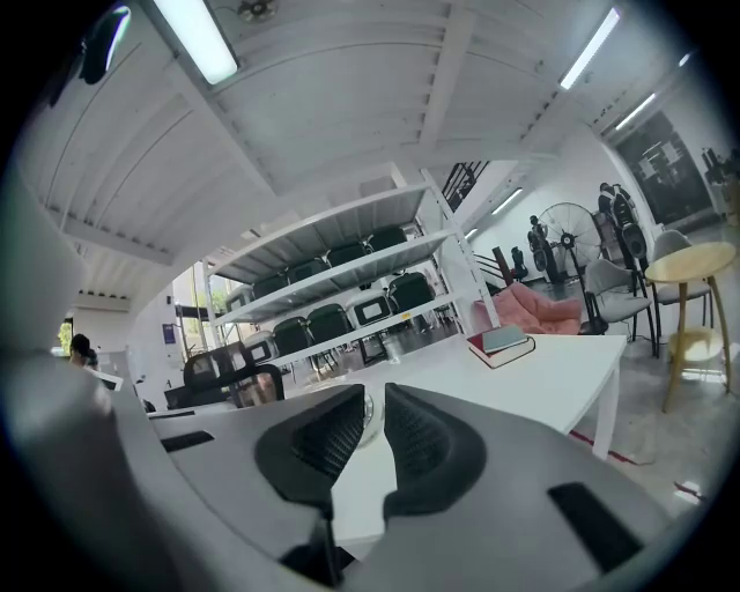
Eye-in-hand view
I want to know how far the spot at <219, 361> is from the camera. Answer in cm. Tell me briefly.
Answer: Measured from the camera, the spot at <219, 361> is 65 cm away.
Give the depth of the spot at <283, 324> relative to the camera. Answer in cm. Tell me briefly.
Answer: Looking through the camera, the spot at <283, 324> is about 128 cm away.
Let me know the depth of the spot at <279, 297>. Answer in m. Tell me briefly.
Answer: The range from the camera to the spot at <279, 297> is 1.12 m.
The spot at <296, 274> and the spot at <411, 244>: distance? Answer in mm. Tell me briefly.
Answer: Going straight from the spot at <296, 274> to the spot at <411, 244> covers 870 mm.
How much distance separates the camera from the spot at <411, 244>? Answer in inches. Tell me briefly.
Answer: The depth of the spot at <411, 244> is 46 in.
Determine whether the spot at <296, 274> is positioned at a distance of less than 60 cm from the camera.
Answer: No.
